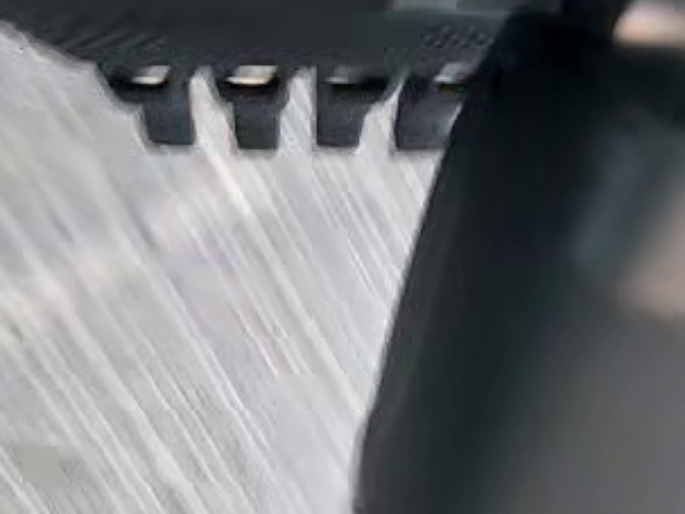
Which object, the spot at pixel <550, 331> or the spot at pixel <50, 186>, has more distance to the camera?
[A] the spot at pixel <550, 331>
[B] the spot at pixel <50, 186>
[B]
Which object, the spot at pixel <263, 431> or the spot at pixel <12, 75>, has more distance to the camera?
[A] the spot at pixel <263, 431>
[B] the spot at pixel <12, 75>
[A]
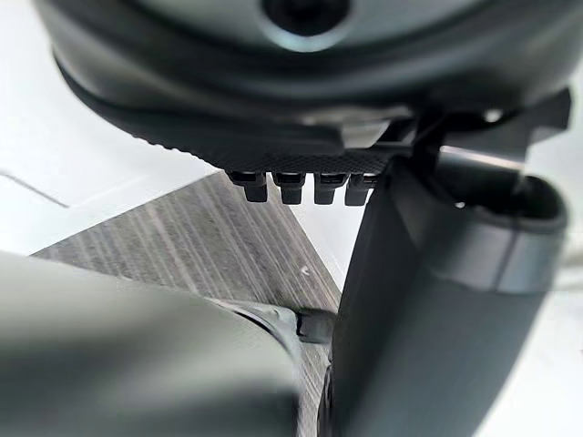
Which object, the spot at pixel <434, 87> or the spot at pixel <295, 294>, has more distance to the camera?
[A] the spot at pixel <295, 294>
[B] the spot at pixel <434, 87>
[A]
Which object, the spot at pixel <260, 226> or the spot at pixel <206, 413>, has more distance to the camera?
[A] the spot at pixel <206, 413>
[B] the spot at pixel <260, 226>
[B]
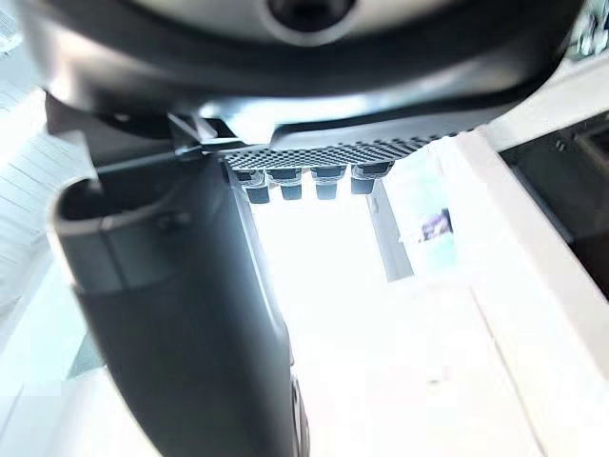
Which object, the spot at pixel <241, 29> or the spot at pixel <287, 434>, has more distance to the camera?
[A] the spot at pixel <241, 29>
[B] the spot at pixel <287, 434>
[B]
